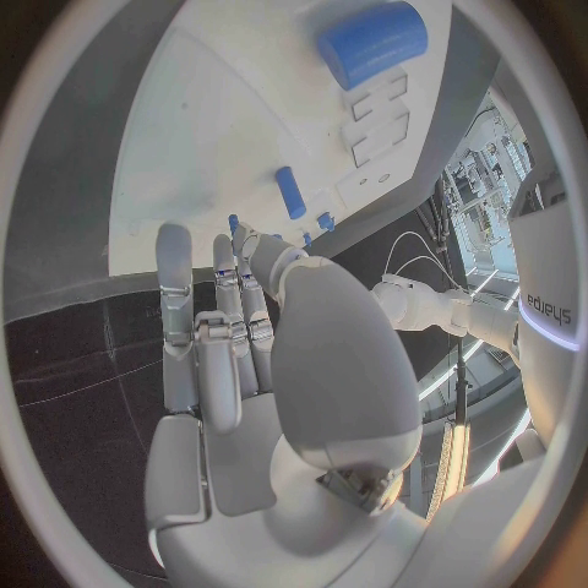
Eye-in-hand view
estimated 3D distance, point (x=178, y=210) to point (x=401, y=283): 42 centimetres.
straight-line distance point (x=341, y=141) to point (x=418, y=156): 19 centimetres.
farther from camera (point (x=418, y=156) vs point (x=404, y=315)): Point (x=404, y=315).
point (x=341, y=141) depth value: 14 centimetres.
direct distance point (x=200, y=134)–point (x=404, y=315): 42 centimetres.
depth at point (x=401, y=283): 33 centimetres.
